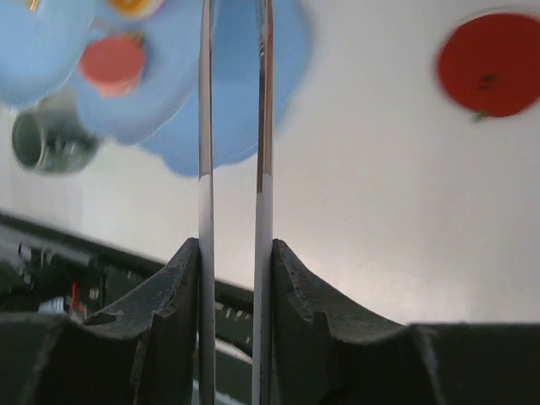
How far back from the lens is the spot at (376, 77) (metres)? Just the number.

0.344

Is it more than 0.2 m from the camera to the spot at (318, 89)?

yes

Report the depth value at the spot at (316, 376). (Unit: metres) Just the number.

0.056

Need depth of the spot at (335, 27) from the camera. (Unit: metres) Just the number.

0.356

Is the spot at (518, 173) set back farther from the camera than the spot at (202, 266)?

yes

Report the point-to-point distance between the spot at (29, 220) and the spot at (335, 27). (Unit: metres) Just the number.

0.617

